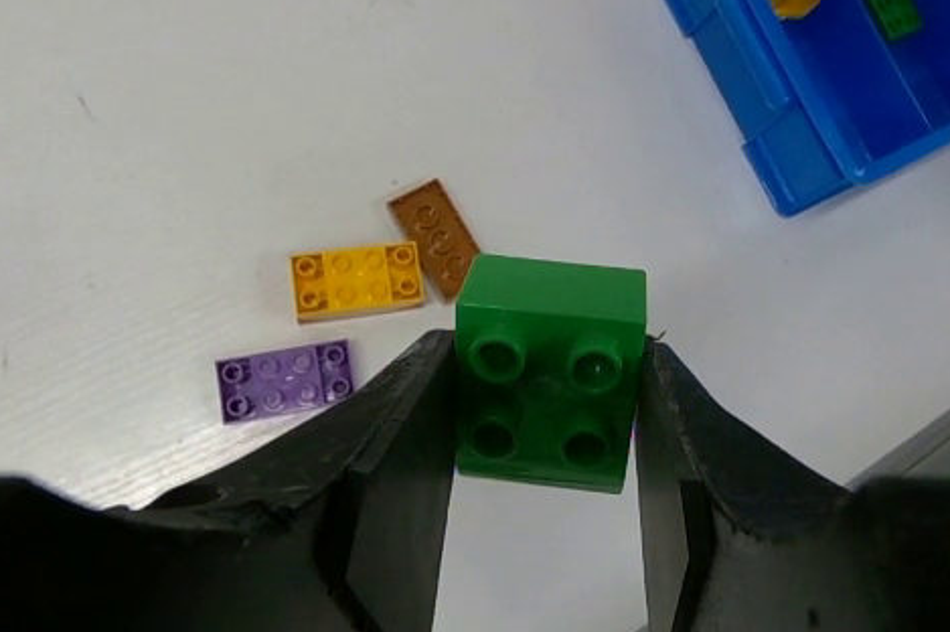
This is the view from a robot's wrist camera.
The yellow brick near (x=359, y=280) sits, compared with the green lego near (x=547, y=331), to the left in the photo.
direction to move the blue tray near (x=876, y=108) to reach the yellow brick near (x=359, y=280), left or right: left
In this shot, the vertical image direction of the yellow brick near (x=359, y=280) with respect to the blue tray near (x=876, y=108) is down.
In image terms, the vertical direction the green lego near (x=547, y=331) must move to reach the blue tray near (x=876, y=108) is up.
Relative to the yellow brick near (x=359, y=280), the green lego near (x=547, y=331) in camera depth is closer.
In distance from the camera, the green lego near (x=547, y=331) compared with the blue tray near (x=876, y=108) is closer.
